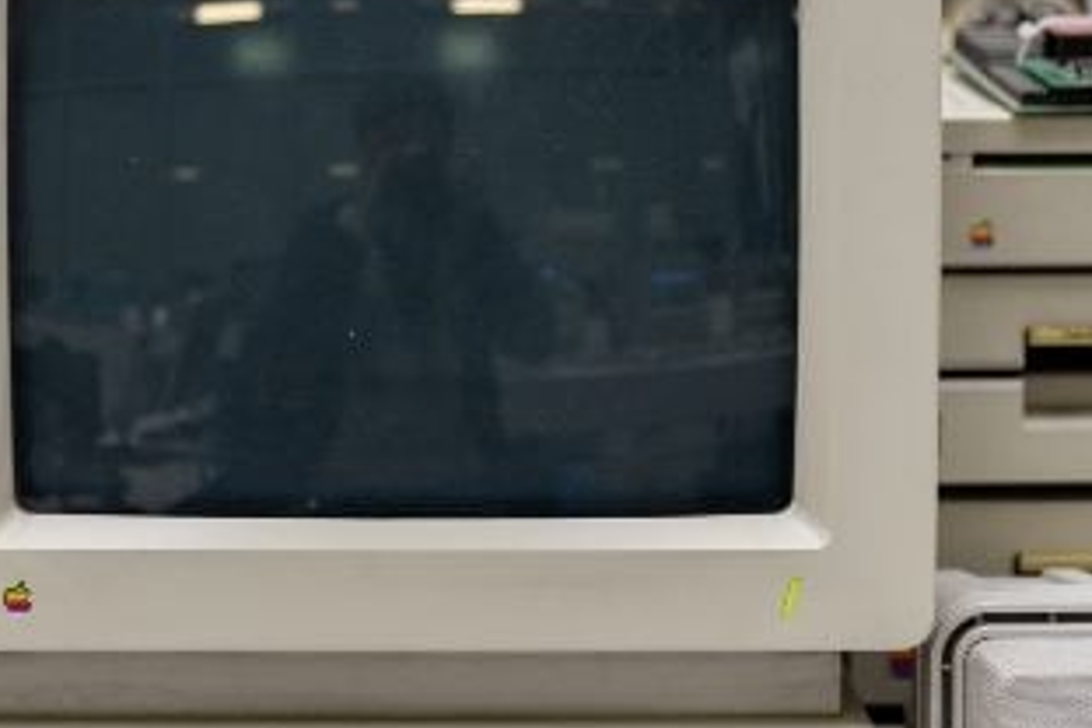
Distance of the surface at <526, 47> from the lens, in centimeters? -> 140.5 cm
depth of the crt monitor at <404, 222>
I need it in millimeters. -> 1414 mm
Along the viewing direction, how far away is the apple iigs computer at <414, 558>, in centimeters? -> 141.1 cm
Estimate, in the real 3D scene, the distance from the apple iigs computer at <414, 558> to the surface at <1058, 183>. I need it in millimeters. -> 258 mm
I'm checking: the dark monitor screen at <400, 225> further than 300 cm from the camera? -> No
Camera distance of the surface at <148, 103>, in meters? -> 1.409 m
